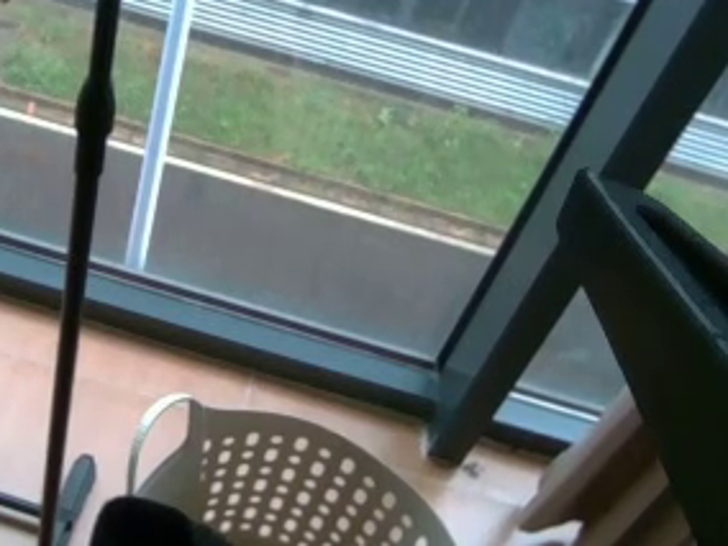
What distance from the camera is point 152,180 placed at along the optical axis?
1.425 m

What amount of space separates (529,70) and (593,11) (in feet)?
0.376

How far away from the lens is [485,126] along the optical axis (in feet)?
4.375

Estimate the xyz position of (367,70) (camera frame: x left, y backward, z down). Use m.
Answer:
(-0.002, -1.271, -0.306)

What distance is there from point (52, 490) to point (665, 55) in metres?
0.946

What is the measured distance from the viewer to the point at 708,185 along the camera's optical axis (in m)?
1.332

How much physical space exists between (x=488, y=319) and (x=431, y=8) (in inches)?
20.74

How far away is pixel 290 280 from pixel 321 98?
1.276 ft

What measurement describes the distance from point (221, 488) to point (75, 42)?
2.370 ft

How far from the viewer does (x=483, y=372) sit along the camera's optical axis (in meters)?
1.438

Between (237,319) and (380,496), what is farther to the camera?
(237,319)

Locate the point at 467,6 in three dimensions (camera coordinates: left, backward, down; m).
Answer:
(-0.140, -1.203, -0.375)

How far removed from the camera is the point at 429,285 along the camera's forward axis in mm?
1554

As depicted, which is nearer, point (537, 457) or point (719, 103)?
point (719, 103)

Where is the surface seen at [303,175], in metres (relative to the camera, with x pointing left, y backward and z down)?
(0.105, -1.402, -0.164)

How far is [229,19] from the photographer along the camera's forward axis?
4.003ft

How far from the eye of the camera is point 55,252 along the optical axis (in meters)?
1.481

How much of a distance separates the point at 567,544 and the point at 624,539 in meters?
0.098

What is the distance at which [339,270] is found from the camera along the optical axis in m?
1.540

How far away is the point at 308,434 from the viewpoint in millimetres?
1164
